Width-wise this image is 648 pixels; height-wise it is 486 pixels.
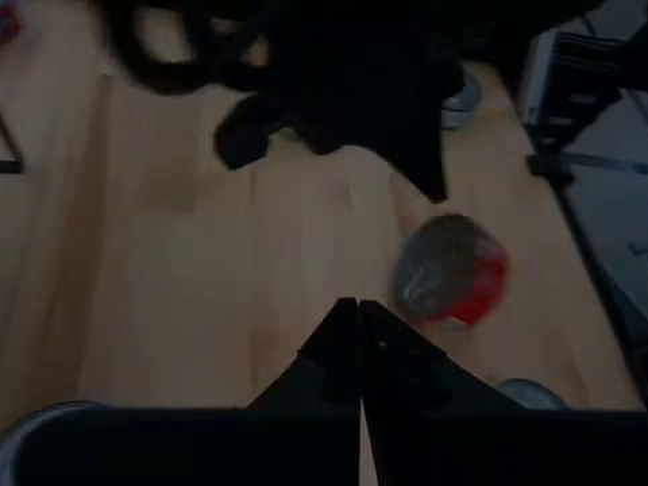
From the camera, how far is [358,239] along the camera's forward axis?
0.385 metres

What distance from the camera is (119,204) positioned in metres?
0.347

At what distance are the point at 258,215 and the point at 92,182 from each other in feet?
0.442

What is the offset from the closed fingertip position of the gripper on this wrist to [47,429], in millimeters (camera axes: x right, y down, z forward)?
(-33, -5, -74)

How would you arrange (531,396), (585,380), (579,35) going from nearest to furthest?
1. (531,396)
2. (585,380)
3. (579,35)

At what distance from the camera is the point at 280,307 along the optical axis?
0.335 metres

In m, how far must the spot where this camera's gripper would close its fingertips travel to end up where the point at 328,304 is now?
0.238

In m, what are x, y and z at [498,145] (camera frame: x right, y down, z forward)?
(0.203, -0.113, 0.505)

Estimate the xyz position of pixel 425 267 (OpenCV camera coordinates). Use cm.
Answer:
(7.6, 1.9, 32.8)

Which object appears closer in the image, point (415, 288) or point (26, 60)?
point (415, 288)

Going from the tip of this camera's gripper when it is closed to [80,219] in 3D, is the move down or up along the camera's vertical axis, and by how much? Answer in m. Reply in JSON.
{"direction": "up", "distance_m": 0.038}

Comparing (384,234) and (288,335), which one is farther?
(384,234)

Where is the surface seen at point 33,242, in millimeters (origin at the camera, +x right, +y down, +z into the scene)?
(-210, 0, 314)

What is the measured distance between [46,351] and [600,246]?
1.671 ft

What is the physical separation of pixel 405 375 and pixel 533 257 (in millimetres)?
409

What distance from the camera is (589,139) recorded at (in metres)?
2.098

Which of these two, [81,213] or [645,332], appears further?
[645,332]

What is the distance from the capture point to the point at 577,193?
19.57 inches

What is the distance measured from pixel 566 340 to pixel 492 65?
386 millimetres

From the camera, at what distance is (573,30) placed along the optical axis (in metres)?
0.649

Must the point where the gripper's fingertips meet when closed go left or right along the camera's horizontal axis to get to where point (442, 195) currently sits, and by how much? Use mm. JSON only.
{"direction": "right", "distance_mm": 55}

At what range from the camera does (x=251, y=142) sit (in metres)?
0.214

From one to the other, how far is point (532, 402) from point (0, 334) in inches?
14.23

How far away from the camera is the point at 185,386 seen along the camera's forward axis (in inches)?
11.36

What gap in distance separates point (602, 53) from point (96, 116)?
684 mm

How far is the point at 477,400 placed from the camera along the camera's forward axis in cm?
6.0

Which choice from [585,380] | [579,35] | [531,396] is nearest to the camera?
[531,396]
